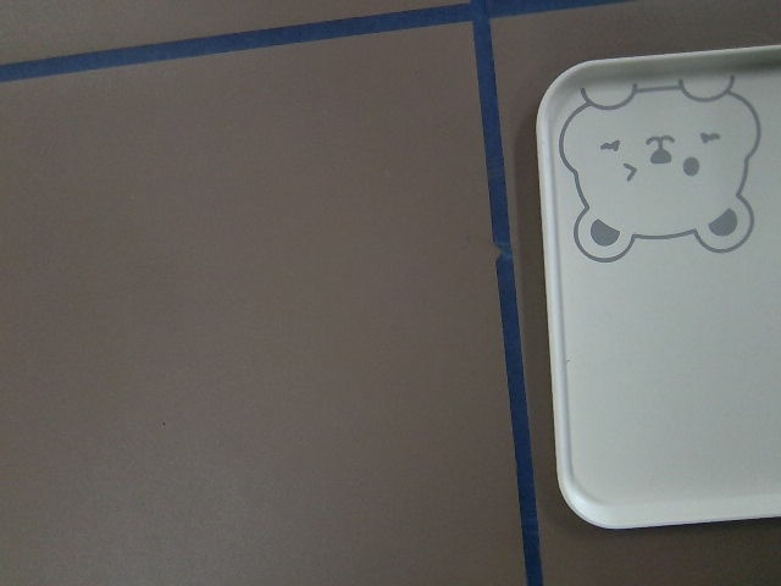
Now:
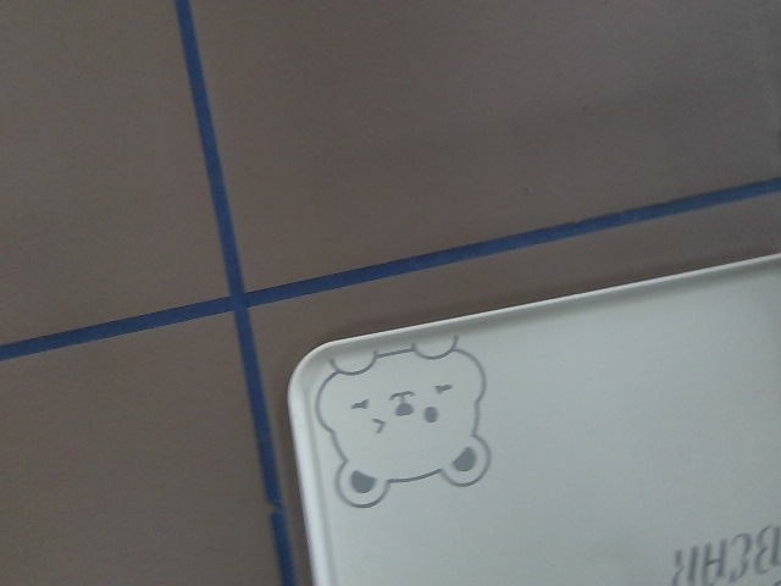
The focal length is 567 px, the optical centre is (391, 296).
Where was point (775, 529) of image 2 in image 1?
out of view
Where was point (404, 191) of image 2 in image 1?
out of view
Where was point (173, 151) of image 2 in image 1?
out of view
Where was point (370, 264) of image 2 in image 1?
out of view
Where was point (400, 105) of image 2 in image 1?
out of view
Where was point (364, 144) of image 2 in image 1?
out of view
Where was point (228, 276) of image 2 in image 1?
out of view
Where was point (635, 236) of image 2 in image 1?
out of view
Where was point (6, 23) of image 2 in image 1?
out of view
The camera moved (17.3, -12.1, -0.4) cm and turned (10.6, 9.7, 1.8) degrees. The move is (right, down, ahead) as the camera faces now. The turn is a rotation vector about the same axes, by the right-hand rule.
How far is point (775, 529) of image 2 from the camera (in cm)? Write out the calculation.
In image 1: out of view, so can't triangulate
Estimated depth ≈ 38.8 cm
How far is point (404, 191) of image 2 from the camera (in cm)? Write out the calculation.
In image 1: out of view, so can't triangulate
Estimated depth ≈ 38.8 cm
